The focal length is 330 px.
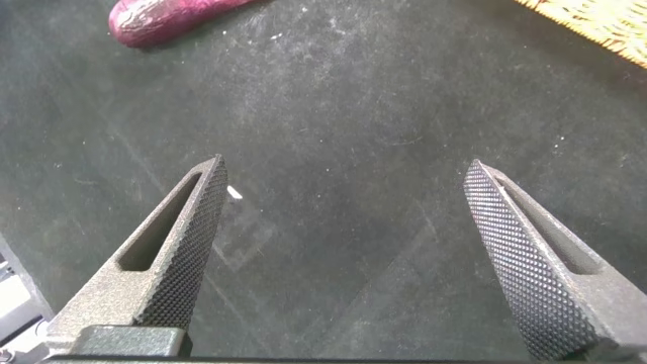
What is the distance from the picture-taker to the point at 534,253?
0.09 meters

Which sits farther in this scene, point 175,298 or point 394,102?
point 394,102

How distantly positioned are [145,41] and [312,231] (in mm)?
243

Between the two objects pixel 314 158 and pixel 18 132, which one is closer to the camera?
pixel 314 158

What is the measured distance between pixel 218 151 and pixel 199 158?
19 millimetres

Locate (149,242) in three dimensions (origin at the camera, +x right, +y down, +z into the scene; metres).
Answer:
(-0.052, 0.017, 0.099)

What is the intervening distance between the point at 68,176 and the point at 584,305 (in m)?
0.39

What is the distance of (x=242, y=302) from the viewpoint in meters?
0.25

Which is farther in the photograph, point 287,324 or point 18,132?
point 18,132

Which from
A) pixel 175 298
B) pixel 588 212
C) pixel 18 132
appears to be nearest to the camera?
pixel 175 298

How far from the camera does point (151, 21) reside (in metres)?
0.30

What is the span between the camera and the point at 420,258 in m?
0.24

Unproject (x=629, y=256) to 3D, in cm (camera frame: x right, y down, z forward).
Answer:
(19.9, 4.6, 21.0)

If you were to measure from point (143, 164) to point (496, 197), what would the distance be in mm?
295

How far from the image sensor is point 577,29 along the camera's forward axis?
0.812 ft

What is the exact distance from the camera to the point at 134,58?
0.33 metres

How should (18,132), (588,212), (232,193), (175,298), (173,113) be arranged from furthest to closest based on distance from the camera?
1. (18,132)
2. (173,113)
3. (232,193)
4. (588,212)
5. (175,298)

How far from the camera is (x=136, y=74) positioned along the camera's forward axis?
32.5cm

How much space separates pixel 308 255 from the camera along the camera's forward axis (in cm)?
25.2

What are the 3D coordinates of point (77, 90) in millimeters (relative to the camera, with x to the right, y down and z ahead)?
(-252, -98, 335)

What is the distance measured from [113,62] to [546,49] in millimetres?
396

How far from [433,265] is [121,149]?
0.962 feet

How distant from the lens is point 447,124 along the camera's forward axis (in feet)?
0.83
